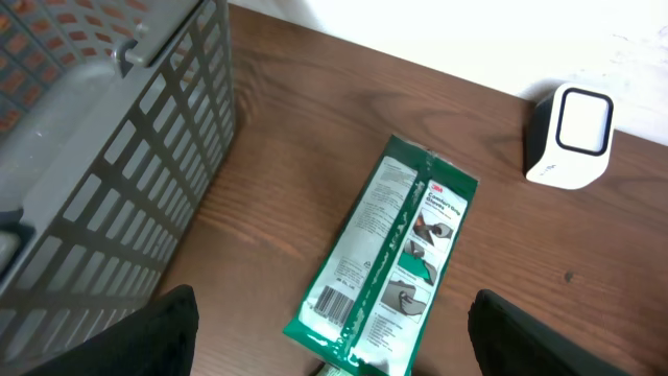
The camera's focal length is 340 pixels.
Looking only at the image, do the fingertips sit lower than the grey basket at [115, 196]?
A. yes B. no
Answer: A
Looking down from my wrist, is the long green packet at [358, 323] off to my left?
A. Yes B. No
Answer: B
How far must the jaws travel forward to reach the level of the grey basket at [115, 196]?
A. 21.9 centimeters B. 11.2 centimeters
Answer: B
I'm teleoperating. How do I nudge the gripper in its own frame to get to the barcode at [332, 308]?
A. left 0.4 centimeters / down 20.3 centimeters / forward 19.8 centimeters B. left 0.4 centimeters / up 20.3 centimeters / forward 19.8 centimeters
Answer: A
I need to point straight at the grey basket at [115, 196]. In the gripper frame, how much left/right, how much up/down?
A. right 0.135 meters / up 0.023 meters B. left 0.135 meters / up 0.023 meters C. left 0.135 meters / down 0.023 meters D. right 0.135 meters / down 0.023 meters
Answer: C
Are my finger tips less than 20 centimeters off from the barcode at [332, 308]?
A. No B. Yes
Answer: A
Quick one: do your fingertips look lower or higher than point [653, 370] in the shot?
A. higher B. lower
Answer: A
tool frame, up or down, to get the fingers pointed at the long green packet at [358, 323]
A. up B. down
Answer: B
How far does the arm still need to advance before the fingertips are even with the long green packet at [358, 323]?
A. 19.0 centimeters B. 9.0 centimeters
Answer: A
